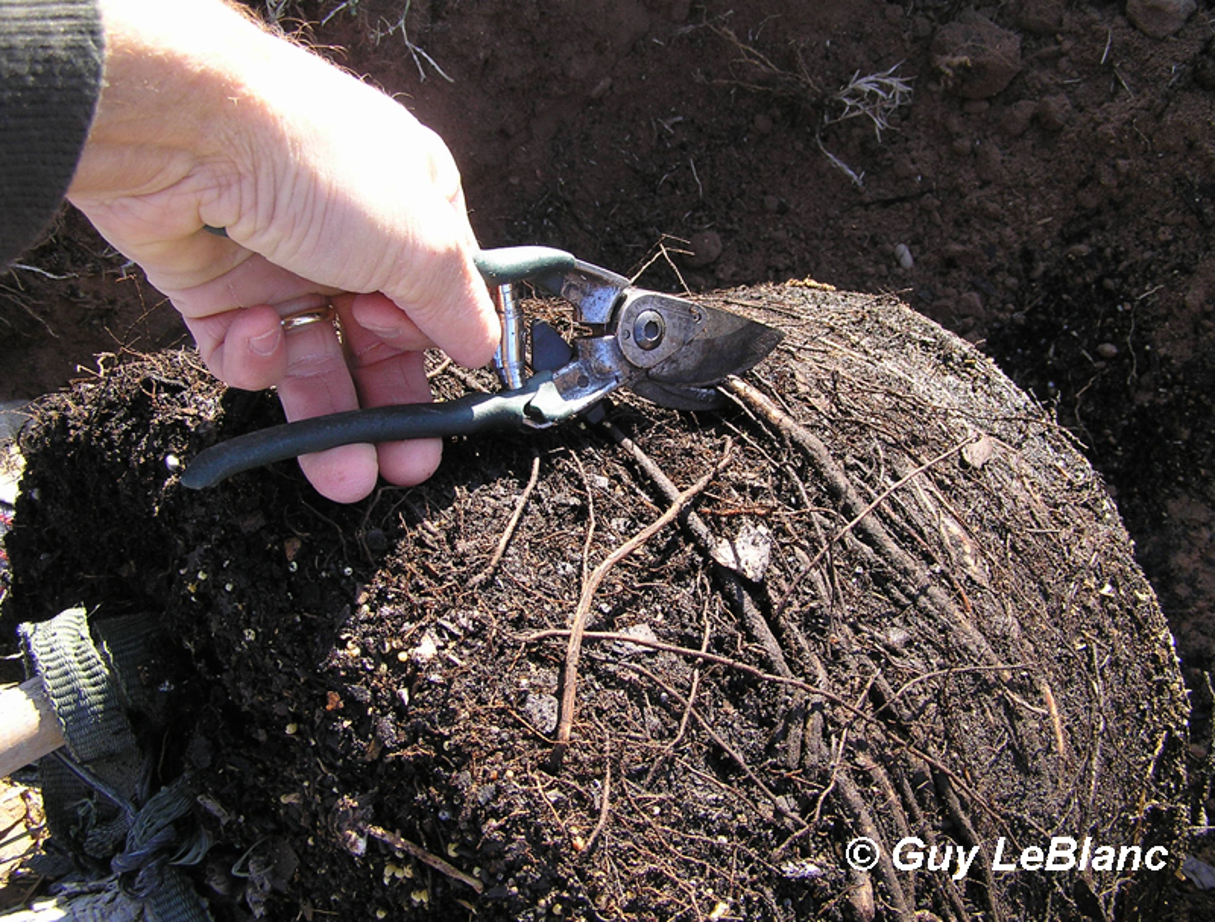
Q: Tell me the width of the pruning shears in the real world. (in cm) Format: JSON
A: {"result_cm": 6.4}
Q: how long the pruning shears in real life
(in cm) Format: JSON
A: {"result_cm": 21.6}
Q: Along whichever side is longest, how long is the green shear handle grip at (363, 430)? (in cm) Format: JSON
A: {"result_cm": 11.1}
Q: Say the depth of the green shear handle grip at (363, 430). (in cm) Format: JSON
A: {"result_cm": 30.9}
